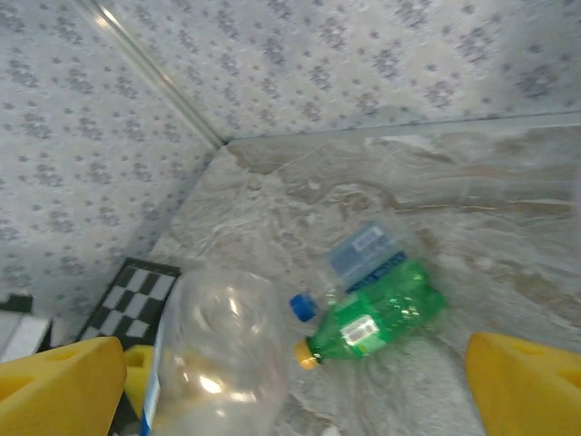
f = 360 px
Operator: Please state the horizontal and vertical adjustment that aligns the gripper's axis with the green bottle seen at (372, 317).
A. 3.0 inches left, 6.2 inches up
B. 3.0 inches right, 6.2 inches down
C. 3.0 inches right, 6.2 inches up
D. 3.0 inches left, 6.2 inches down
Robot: B
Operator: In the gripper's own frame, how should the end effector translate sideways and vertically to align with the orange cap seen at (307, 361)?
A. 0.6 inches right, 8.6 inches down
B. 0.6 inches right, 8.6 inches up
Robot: A
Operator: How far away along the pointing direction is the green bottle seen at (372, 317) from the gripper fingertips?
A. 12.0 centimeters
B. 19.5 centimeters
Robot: B
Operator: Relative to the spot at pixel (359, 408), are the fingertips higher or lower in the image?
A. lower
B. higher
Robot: B
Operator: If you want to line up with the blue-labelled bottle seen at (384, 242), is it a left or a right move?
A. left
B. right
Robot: B
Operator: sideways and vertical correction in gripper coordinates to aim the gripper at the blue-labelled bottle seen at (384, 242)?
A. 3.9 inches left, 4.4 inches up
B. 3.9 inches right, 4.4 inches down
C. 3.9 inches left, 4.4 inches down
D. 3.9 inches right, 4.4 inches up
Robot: B
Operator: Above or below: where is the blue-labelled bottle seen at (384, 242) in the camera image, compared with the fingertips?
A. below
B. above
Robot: B
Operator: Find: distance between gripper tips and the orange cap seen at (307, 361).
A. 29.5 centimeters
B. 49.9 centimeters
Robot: A
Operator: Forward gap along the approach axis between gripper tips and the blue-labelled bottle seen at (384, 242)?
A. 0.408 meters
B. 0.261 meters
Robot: B
